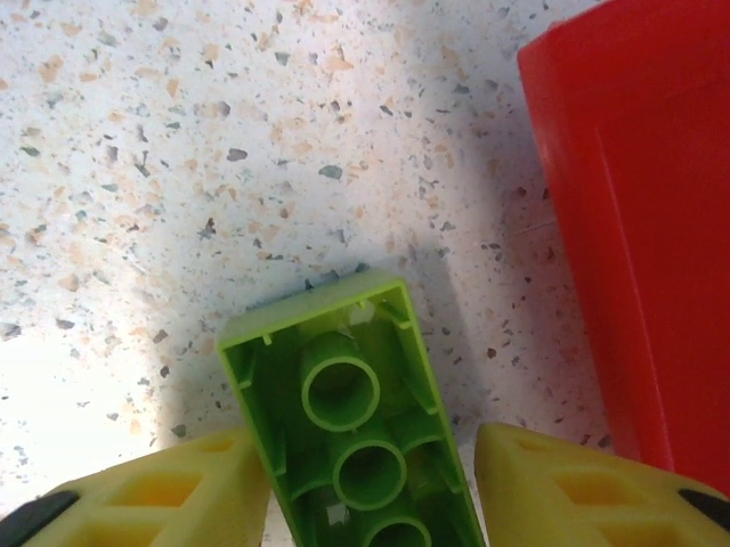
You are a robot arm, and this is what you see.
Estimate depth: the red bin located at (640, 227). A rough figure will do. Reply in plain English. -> The depth is 7 cm.
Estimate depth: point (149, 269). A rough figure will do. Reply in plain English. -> The depth is 9 cm.
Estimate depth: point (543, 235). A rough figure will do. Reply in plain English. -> The depth is 10 cm.
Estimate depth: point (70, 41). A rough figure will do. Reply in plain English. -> The depth is 8 cm.
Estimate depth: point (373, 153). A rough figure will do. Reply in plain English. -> The depth is 9 cm.
